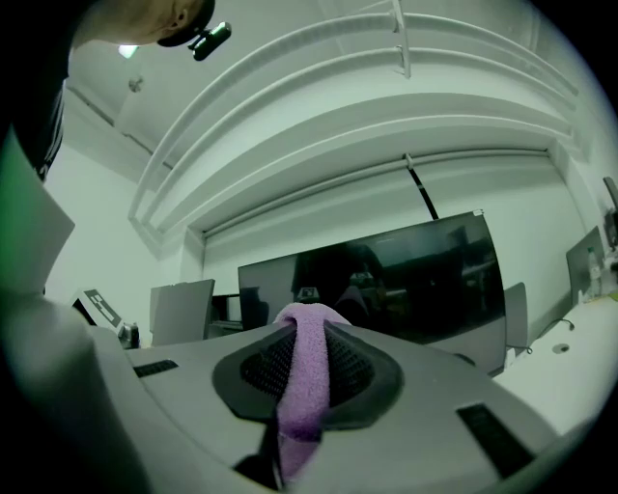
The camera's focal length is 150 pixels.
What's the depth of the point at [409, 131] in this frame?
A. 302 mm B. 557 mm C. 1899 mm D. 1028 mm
B. 557 mm
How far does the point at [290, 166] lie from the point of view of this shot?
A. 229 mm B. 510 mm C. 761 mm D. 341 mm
C. 761 mm
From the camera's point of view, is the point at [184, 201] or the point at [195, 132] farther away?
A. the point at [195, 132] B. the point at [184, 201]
A. the point at [195, 132]
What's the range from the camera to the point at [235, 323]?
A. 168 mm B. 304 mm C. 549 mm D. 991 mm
D. 991 mm
